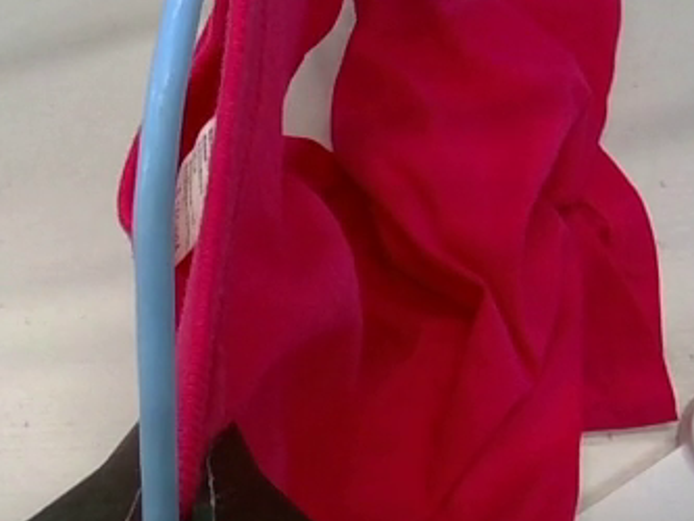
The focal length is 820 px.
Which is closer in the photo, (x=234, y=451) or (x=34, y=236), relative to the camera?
(x=234, y=451)

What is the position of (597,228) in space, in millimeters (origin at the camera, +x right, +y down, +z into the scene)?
(121, -15, 424)

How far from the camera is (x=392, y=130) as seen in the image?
1.434ft

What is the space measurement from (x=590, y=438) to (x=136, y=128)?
0.317m

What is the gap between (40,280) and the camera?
0.484m

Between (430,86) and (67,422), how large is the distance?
27.3 centimetres

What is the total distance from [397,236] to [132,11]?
25.5cm

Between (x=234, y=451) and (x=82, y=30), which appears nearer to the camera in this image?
(x=234, y=451)

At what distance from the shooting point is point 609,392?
1.314 ft

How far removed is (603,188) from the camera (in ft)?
1.428

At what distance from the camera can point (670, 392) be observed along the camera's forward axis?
398 millimetres

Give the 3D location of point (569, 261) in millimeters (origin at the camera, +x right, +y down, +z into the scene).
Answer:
(106, 1, 414)

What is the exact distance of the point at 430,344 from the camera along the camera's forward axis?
409mm

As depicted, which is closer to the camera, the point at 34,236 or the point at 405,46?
the point at 405,46

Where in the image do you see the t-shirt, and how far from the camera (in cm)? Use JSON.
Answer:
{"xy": [455, 299], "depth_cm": 41.0}

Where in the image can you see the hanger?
(167, 234)

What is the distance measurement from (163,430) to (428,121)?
352mm

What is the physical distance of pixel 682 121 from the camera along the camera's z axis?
0.449 meters

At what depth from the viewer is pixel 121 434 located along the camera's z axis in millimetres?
445
